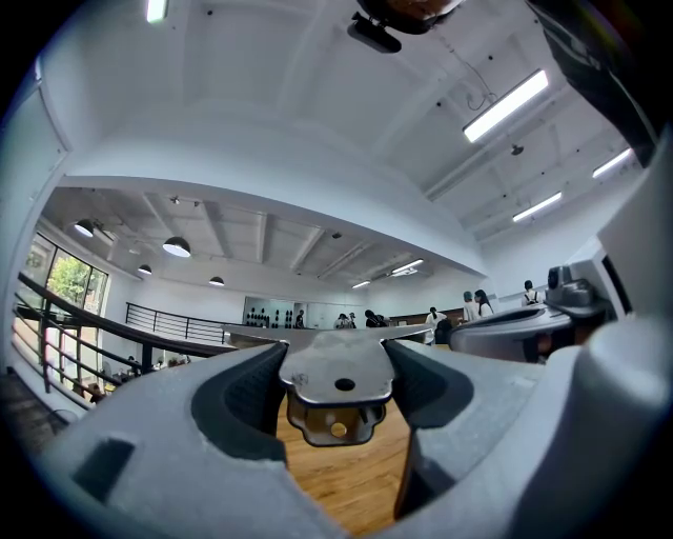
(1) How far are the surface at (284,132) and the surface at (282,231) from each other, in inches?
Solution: About 125.0 in.
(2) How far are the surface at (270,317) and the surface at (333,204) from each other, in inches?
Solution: About 251.0 in.
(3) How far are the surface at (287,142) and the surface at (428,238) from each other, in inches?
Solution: About 96.5 in.
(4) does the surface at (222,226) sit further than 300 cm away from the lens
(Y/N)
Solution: Y.
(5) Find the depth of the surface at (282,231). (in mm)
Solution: About 4609 mm.
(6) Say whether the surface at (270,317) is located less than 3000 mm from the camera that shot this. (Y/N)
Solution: N.
